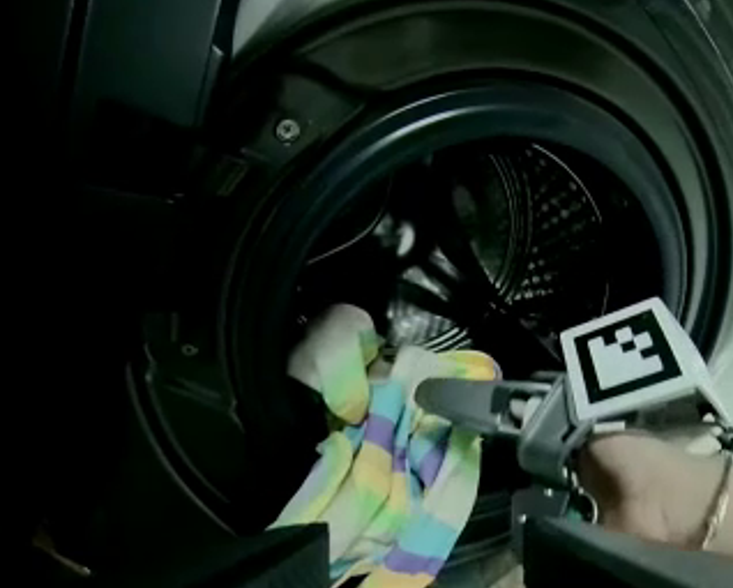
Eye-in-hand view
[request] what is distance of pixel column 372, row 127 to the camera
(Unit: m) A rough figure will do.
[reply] ~0.17 meters
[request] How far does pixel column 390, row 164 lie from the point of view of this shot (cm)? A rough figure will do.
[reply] ~18 centimeters
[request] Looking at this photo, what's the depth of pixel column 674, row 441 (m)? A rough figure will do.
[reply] ~0.13 meters
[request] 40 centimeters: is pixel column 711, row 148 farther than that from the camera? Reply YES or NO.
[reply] NO
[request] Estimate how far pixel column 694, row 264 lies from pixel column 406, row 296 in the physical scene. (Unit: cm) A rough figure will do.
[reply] ~50 centimeters
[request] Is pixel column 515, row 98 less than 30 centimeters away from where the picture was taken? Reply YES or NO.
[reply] YES
